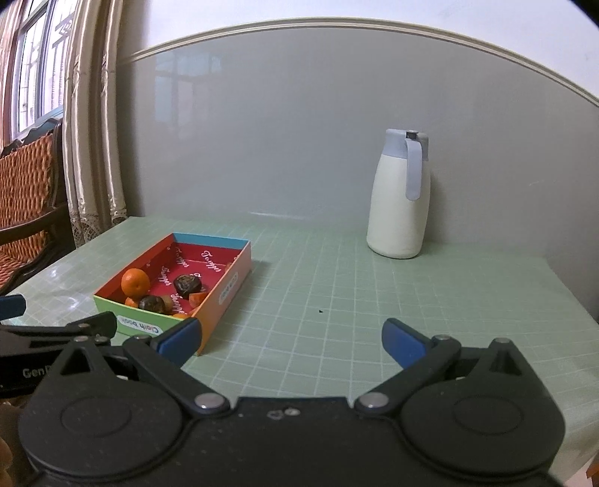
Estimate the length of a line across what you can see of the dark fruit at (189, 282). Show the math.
Real size ≈ 4.4 cm
Opposite edges: (176, 291), (200, 277)
Size in pixels = √((200 − 176)² + (291 − 277)²) = 28 px
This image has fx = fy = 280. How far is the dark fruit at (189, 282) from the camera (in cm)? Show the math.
Depth = focal length × real size ÷ size in pixels = 280 × 4.4 ÷ 28 = 44.0 cm
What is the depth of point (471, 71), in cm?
46.4
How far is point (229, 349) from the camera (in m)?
0.33
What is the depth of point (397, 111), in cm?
56.1
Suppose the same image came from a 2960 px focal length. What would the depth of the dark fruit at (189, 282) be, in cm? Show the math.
Depth = focal length × real size ÷ size in pixels = 2960 × 4.4 ÷ 28 = 465.1 cm
